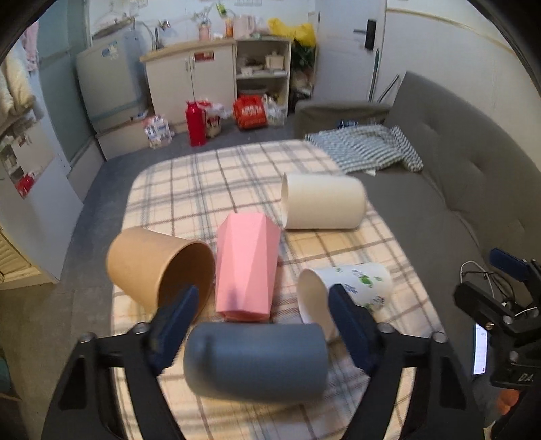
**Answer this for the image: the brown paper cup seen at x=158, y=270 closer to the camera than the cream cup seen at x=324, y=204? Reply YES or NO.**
YES.

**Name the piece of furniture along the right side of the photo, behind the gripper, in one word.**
Sofa

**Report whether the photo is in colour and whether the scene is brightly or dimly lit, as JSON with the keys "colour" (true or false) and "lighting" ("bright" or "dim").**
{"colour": true, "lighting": "bright"}

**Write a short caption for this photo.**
Gripper above cups on a checked tablecloth

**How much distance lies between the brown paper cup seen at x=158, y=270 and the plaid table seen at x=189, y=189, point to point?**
Roughly 21.1 centimetres in a straight line.

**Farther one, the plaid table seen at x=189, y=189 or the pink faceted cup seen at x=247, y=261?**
My answer is the plaid table.

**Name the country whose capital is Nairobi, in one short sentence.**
Nairobi is the capital of Kenya.

